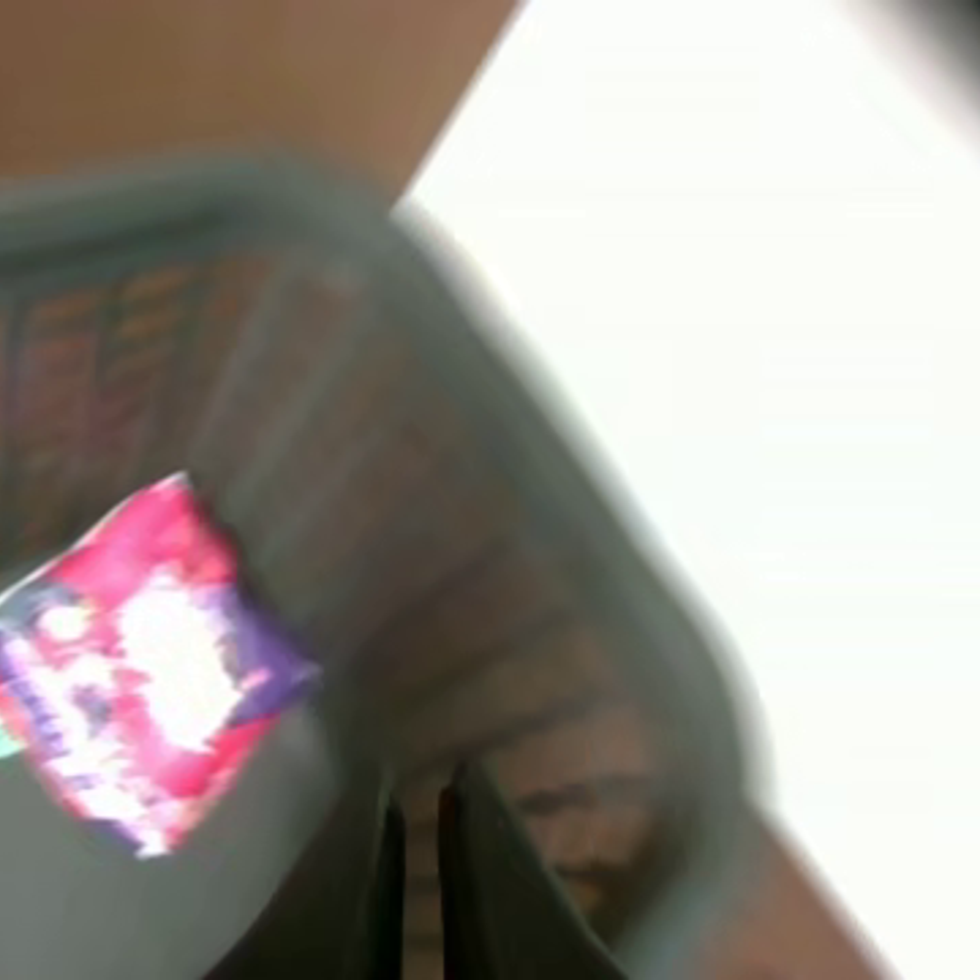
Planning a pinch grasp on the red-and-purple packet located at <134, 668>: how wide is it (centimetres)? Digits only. 12.0
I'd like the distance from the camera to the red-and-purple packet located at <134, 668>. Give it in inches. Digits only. 16.1
